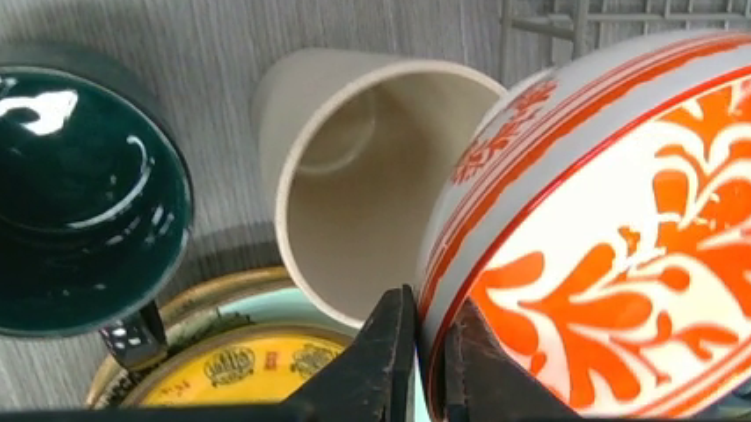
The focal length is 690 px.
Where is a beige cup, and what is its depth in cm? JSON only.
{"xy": [363, 134], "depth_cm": 32.9}
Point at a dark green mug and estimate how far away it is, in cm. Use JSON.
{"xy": [39, 190], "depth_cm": 27.2}
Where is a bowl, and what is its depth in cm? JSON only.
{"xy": [641, 240], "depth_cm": 18.8}
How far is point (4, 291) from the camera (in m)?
0.228
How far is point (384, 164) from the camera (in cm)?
31.8
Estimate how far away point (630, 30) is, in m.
0.369
